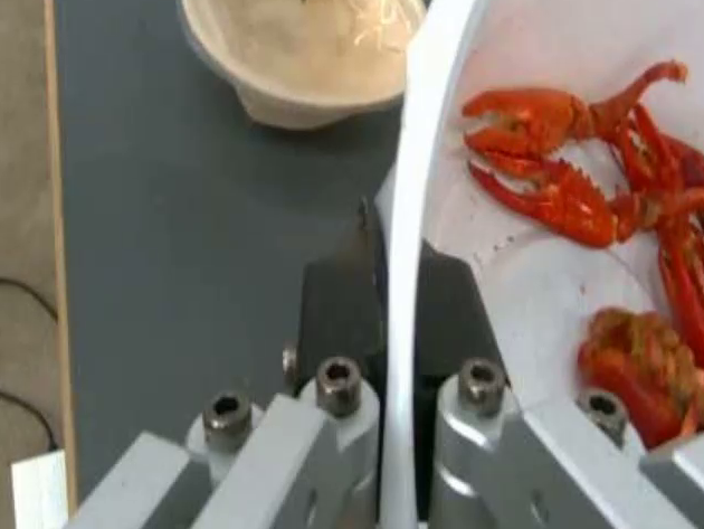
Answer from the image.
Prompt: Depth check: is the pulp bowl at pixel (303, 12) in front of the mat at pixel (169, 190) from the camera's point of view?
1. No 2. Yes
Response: 1

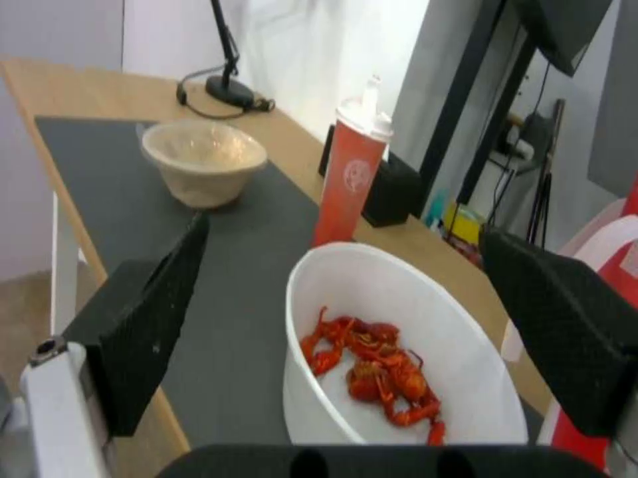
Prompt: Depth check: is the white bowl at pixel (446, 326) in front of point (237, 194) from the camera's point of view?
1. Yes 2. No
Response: 1

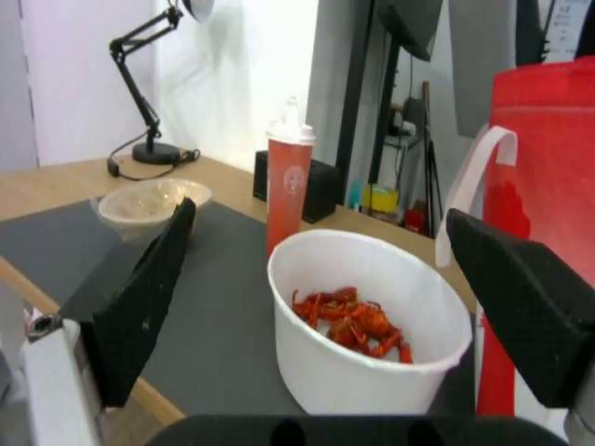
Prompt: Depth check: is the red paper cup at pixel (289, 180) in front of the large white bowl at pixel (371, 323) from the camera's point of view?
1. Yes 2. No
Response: 2

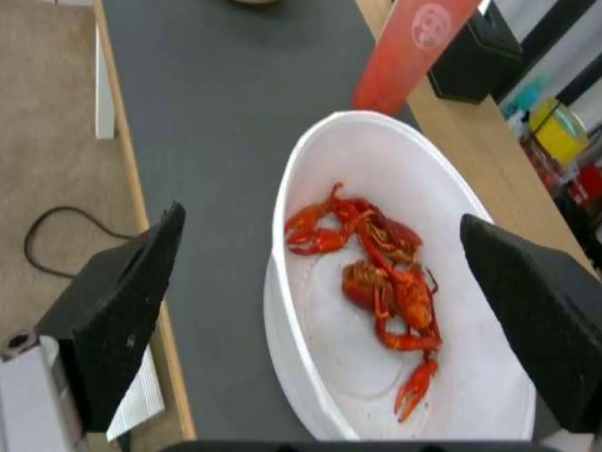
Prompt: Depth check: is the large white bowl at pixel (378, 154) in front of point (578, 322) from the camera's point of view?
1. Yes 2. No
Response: 2

